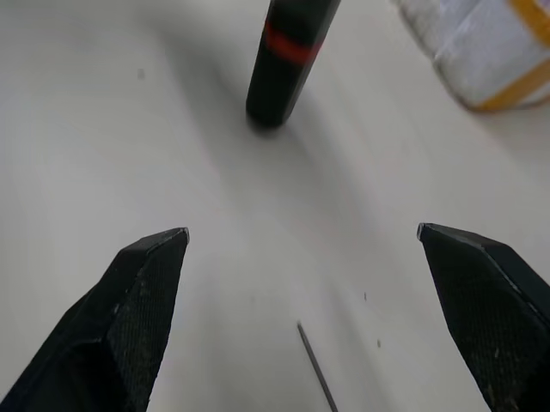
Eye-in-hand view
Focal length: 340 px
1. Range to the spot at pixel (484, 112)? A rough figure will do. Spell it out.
thirty-five centimetres
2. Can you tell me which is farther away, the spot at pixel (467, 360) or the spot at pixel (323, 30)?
the spot at pixel (323, 30)
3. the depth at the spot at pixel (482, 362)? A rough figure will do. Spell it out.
seven centimetres
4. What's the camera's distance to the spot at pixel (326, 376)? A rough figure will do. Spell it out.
nineteen centimetres
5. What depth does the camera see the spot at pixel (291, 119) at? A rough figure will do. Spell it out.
twenty-six centimetres
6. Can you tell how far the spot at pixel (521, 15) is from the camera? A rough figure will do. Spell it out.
twenty-seven centimetres
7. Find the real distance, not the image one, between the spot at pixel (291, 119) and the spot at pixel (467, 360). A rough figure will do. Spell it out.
twenty-one centimetres
